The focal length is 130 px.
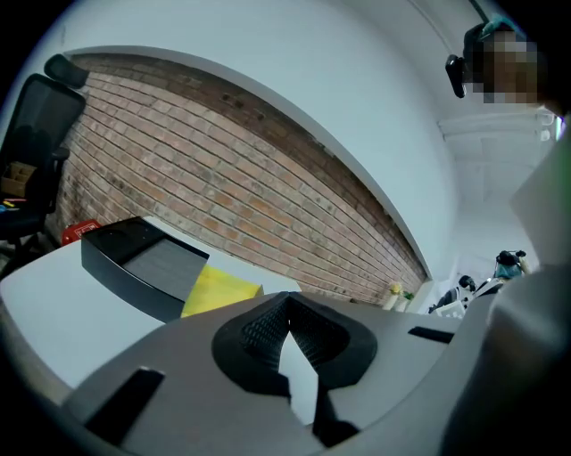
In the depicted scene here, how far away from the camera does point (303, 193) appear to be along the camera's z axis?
631mm

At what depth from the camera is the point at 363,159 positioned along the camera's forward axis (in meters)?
0.533

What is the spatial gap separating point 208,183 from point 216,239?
240 millimetres

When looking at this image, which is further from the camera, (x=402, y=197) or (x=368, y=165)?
(x=402, y=197)

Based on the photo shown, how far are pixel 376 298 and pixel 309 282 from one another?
3.000ft

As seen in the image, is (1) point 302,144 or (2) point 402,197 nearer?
(1) point 302,144

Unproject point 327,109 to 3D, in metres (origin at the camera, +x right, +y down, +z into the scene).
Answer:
(0.168, -0.479, 0.433)

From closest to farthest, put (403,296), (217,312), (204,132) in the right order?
1. (217,312)
2. (204,132)
3. (403,296)

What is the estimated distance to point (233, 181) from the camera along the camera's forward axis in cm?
52.7

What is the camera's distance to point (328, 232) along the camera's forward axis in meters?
0.724

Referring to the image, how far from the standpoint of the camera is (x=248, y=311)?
0.244ft

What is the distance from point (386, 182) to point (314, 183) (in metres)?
0.403

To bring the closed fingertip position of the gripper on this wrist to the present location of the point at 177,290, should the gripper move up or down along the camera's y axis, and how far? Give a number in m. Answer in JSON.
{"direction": "down", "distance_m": 0.067}

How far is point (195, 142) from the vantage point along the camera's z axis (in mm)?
441

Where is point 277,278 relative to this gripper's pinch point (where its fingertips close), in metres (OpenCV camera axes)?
(-0.055, 0.200, 0.531)

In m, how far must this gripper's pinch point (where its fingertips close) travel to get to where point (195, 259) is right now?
0.330

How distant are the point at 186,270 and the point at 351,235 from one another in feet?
2.679

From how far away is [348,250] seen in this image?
0.804 metres

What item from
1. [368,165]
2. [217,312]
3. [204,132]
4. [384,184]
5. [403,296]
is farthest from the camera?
[403,296]

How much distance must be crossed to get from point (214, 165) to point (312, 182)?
17.68 inches

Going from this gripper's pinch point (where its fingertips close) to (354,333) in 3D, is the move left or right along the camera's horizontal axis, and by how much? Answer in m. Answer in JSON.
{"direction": "right", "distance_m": 0.024}

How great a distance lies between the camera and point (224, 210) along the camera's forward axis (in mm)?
543

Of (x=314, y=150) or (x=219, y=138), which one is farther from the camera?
(x=314, y=150)

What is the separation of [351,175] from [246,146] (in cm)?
56.7

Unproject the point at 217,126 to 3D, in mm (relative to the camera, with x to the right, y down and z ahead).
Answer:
(-291, -423, 452)

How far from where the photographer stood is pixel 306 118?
17.38 inches

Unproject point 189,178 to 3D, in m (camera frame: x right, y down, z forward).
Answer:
(-0.400, -0.202, 0.469)
